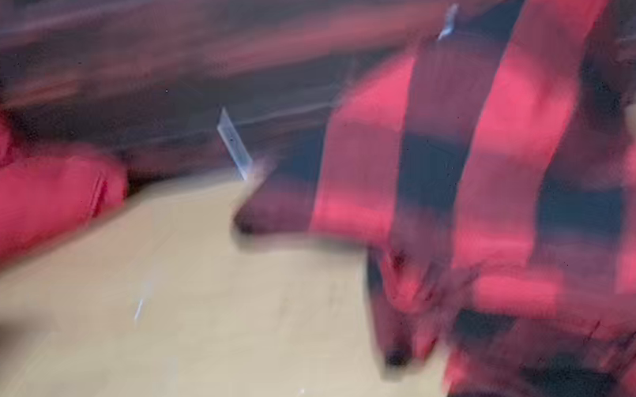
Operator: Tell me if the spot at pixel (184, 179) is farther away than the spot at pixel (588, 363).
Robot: Yes.
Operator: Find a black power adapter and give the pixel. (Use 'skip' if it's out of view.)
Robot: skip
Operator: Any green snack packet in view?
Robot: No.
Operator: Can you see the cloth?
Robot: Yes.
